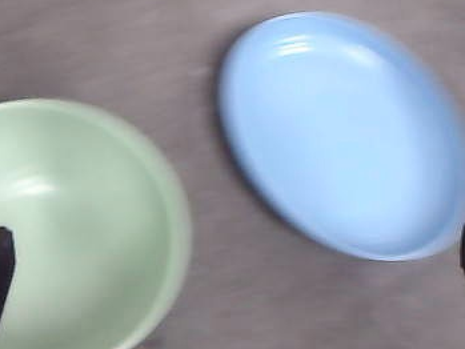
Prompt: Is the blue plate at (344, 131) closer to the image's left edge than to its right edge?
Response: no

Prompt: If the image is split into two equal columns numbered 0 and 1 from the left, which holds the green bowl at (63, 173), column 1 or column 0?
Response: column 0

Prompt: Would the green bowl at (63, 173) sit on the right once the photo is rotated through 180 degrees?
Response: yes

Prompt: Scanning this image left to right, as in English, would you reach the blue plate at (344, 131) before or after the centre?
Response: after

